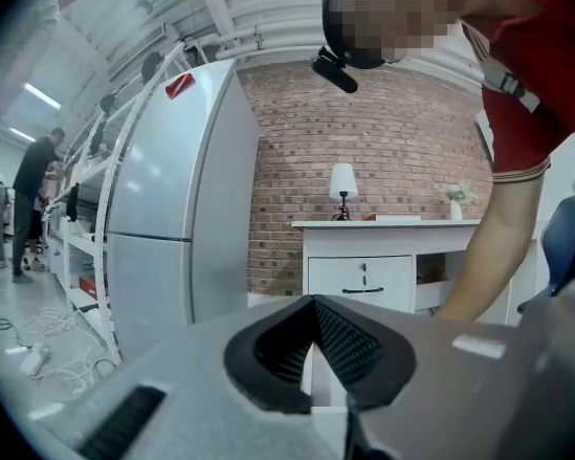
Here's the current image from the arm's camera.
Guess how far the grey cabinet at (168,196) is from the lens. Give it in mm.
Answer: 463 millimetres
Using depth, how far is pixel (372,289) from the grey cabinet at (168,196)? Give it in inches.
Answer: 27.1 inches
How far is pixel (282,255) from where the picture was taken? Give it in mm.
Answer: 1003 millimetres
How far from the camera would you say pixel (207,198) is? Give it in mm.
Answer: 567 millimetres
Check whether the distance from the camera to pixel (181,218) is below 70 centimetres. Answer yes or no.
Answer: Yes
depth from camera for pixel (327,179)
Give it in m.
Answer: 0.990 metres
